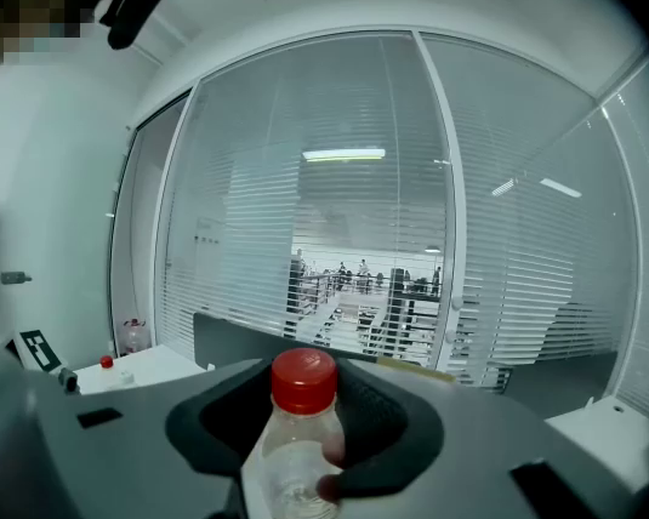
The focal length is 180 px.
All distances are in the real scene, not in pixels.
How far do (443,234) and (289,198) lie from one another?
49.3 centimetres

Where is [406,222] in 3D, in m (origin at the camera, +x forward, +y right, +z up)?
(0.511, 0.240, 0.108)

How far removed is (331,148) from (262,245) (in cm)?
41.1

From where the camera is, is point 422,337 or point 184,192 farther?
point 184,192

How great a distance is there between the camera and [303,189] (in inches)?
23.18

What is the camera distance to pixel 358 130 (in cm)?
55.2

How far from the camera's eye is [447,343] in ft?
1.422

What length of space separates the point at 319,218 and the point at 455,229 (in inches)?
15.70

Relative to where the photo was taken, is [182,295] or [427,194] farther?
[182,295]

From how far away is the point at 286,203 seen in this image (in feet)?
1.981

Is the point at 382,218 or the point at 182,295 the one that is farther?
the point at 182,295

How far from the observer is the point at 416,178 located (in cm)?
50.7

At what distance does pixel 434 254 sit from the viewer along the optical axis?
49.0 cm

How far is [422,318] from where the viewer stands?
491mm

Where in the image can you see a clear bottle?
(301, 432)

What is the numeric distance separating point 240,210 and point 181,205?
0.383 metres

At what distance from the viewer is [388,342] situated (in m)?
0.506

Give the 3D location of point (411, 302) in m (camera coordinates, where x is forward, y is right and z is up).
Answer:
(0.500, 0.254, -0.121)
